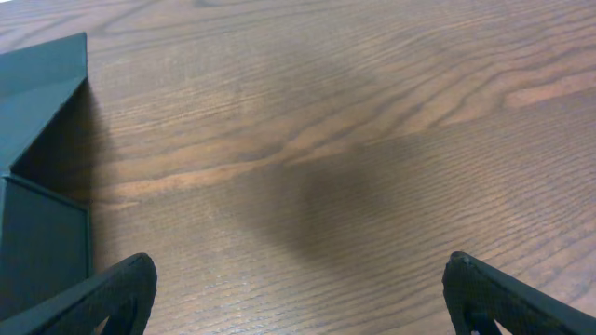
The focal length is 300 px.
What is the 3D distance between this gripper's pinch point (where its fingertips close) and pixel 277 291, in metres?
0.155

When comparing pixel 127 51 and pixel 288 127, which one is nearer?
pixel 288 127

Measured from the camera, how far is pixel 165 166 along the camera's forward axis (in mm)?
288

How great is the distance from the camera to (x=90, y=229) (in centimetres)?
26.5

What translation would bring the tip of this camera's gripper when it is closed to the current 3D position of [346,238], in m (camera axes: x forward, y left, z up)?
(0.155, -0.043, -0.025)

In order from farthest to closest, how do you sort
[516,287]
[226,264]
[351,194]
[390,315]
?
1. [351,194]
2. [226,264]
3. [390,315]
4. [516,287]

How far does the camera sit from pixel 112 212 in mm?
271

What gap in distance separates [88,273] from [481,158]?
35.5cm

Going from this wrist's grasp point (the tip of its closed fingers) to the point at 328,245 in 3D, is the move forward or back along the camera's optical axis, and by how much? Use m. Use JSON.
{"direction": "forward", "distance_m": 0.154}

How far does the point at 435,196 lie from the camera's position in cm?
26.1

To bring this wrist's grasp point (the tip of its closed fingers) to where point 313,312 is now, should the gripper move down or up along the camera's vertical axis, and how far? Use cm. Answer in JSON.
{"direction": "down", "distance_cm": 7.6}

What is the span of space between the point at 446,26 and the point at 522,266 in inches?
10.49

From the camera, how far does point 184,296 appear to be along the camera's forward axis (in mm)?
237

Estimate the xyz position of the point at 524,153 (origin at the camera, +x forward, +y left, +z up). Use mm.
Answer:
(274, -210, 12)

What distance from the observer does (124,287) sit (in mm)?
81

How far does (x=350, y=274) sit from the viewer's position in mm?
238

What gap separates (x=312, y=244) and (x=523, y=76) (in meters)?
0.280

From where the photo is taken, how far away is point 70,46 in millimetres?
364

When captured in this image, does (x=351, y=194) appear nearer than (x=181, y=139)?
Yes

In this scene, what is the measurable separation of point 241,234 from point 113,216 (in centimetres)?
12.0

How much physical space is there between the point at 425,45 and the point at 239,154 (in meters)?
0.239

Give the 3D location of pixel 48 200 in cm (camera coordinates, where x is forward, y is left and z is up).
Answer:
(22.8, 18.8, -2.6)

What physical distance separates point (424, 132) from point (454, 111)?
1.65 inches

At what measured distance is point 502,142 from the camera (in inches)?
11.00

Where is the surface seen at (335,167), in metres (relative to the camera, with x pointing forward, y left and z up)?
(0.278, -0.037, -0.002)

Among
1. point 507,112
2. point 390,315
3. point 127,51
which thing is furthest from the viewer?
point 127,51
